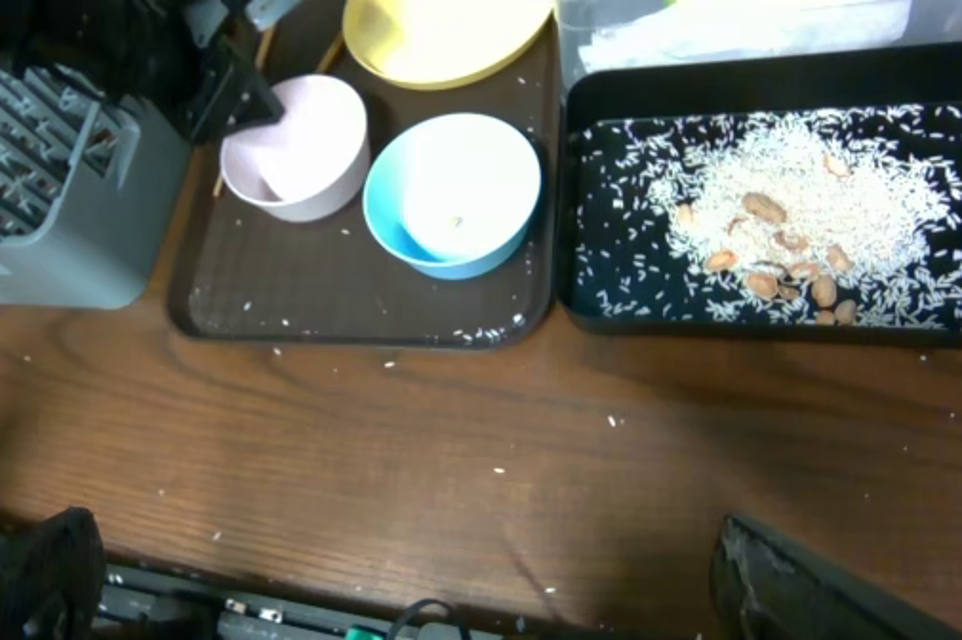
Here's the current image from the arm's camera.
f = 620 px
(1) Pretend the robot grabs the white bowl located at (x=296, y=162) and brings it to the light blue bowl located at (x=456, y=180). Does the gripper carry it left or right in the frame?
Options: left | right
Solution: right
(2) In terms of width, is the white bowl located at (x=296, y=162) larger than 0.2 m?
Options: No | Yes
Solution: No
